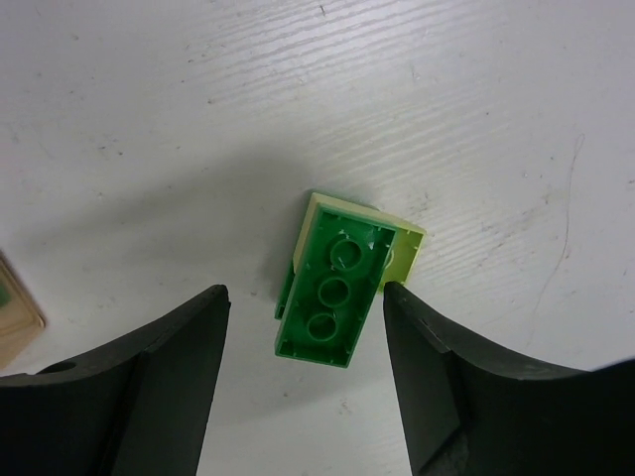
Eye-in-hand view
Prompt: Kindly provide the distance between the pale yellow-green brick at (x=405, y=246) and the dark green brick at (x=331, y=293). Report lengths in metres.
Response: 0.037 m

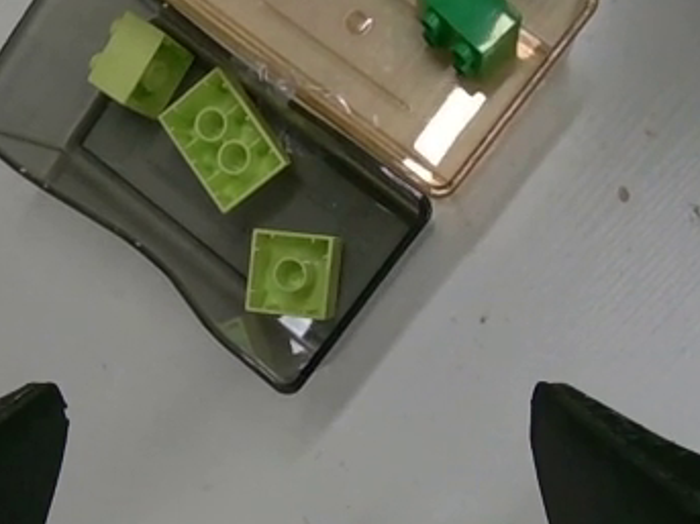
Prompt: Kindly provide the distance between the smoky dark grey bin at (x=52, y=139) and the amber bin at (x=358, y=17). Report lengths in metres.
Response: 0.136 m

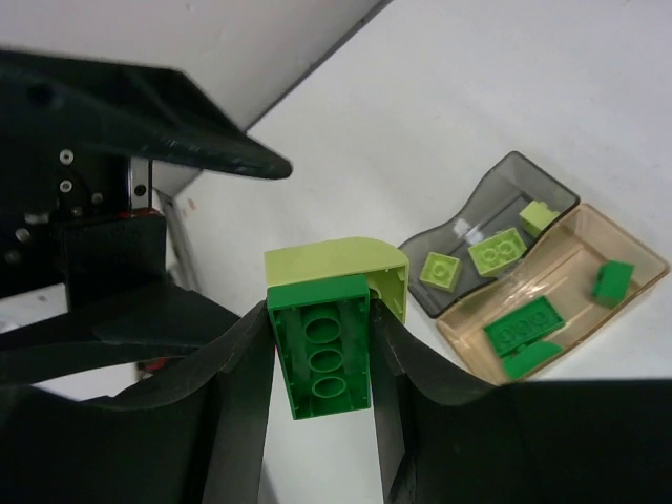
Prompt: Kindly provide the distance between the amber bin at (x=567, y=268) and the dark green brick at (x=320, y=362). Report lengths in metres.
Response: 0.322 m

